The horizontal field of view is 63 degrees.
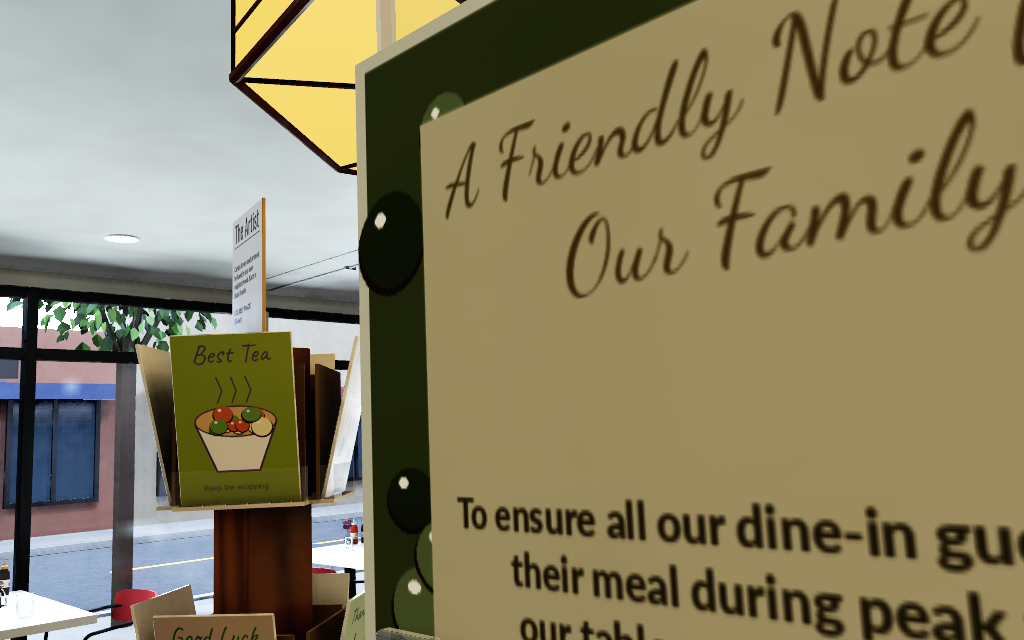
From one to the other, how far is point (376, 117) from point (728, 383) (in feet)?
0.440

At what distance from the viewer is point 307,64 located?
2.047 ft

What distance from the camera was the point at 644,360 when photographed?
0.167 m

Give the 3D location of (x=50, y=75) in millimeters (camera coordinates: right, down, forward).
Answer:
(-1376, -729, 2501)

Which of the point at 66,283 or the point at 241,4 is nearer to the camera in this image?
the point at 241,4

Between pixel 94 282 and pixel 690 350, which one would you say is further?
pixel 94 282

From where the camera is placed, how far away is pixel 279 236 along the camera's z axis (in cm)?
454.0

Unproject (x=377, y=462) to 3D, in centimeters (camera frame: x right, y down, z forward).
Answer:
(-3.6, 3.8, 22.7)

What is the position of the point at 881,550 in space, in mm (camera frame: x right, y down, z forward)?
(58, 36, 132)

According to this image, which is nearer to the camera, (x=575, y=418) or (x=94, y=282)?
(x=575, y=418)

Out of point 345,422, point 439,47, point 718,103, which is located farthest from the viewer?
point 345,422

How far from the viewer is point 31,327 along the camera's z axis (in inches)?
200.28

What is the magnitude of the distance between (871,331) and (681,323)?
0.119ft

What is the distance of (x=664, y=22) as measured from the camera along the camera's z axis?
0.555ft

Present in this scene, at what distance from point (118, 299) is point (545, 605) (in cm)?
590.0

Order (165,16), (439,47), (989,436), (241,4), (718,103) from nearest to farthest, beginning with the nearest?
(989,436) → (718,103) → (439,47) → (241,4) → (165,16)

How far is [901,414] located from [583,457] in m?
0.066

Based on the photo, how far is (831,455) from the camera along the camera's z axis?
139mm

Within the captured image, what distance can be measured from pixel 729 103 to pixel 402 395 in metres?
0.112

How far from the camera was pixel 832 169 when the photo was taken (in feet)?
0.467

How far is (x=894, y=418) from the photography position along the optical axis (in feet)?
0.435

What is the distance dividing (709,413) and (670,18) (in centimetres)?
7.9

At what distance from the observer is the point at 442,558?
0.674ft
